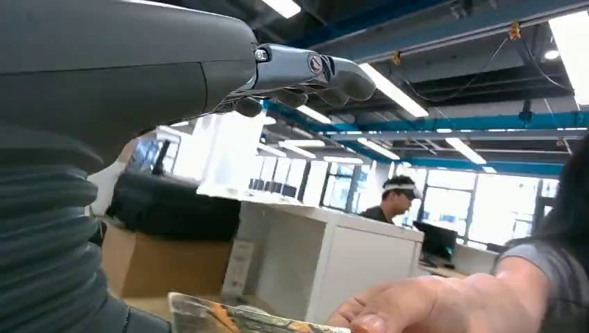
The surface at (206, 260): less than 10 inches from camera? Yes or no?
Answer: No
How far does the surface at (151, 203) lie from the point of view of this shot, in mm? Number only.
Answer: 595
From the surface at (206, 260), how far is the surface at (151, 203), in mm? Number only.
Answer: 186
